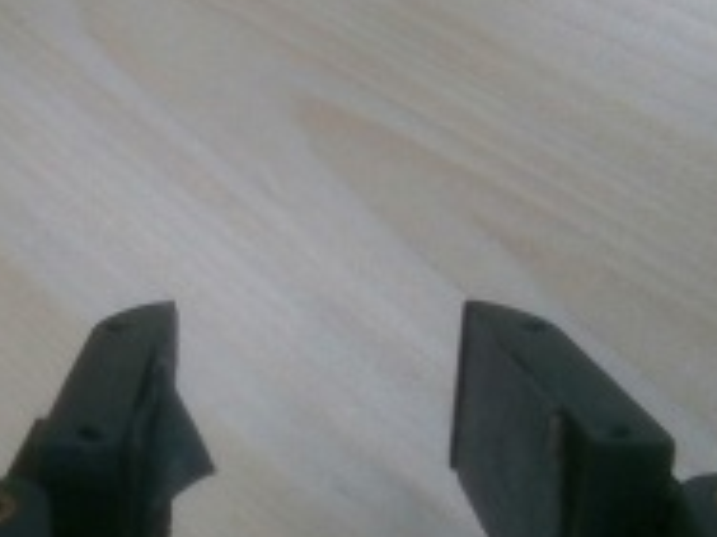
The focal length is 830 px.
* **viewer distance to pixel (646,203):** 7 inches
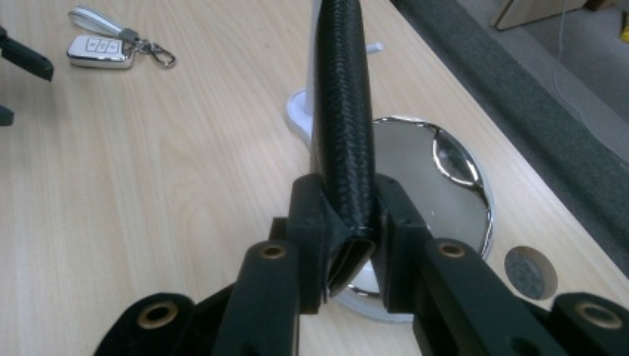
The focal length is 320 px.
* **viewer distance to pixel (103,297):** 10 inches
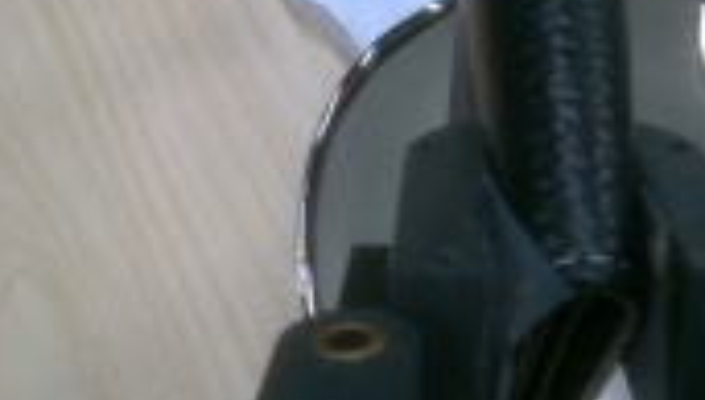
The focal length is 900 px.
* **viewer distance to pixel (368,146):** 8 inches
